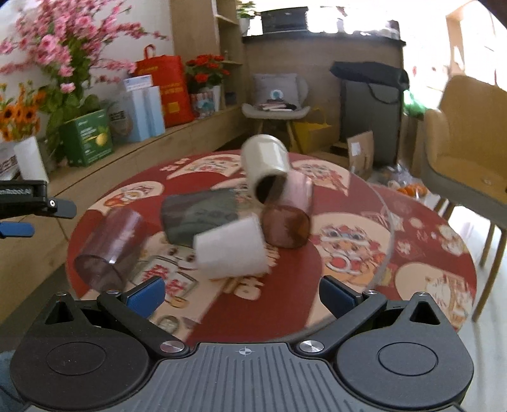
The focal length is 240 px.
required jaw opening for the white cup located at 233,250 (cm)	6.9
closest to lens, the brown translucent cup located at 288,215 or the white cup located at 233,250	white cup
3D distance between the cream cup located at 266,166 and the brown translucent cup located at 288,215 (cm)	10.9
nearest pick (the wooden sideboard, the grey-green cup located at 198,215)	grey-green cup
